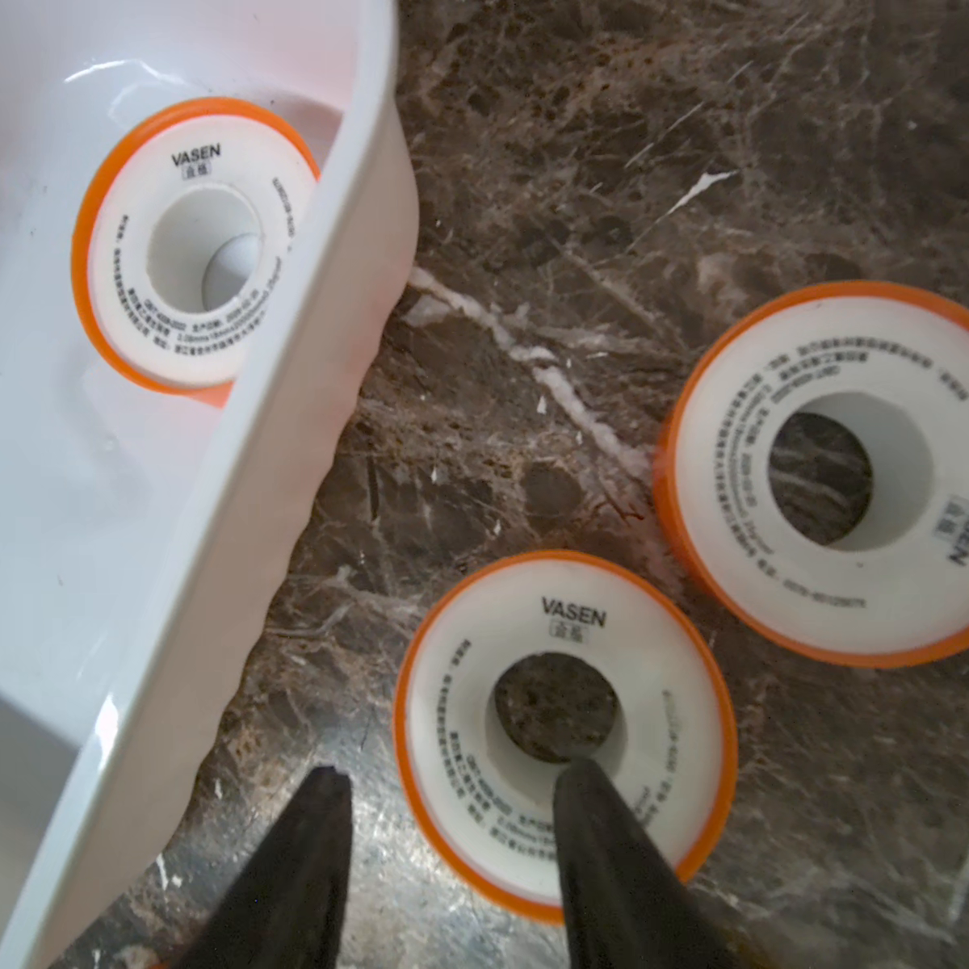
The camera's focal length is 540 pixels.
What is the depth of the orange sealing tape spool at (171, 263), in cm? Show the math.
Real size ≈ 7.2 cm
Edge pixels: (127, 378), (235, 99)
Apparent size = √((235 − 127)² + (378 − 99)²) = 299 px
Distance from the camera = focal length × real size / apparent size = 540 × 7.2 / 299 = 13.0 cm
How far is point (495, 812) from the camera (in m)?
0.120
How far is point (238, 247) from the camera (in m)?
0.161
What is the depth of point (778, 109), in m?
0.140
